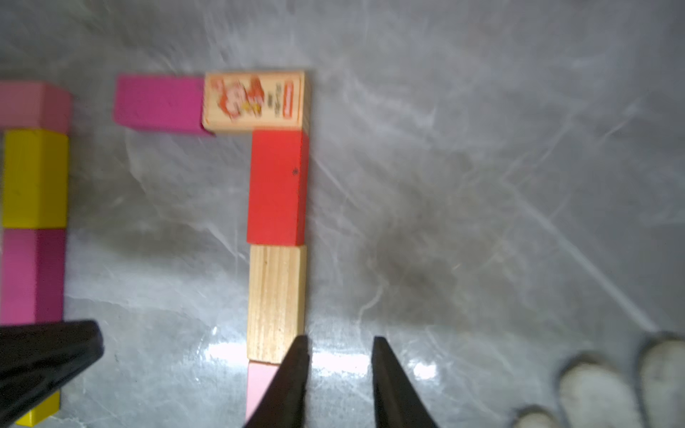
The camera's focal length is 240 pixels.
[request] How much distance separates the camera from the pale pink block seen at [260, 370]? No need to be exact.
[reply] 13cm
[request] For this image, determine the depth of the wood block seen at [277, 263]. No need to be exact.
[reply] 13cm
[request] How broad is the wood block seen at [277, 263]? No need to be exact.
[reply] 3cm
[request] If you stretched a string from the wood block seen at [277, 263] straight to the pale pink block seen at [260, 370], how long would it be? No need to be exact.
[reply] 6cm
